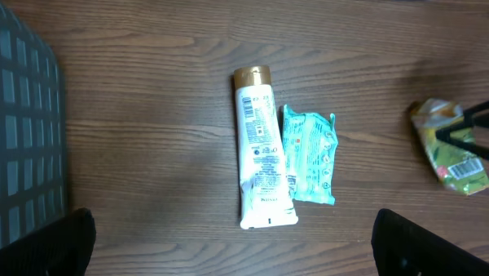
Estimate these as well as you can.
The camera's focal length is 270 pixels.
distance from fingertips to the barcode label seen at (466, 170): 41.9 centimeters.
